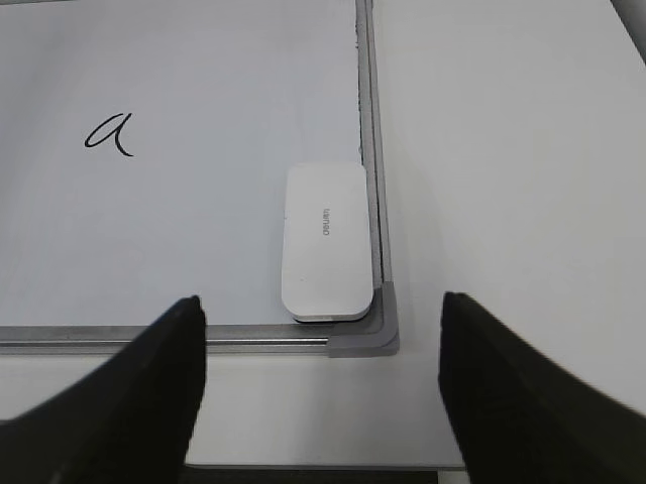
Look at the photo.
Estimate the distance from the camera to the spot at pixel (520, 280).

35.5 centimeters

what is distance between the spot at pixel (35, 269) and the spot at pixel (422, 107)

35.2 centimeters

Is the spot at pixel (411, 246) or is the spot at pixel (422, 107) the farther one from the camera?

the spot at pixel (422, 107)

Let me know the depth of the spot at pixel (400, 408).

31.3 centimeters

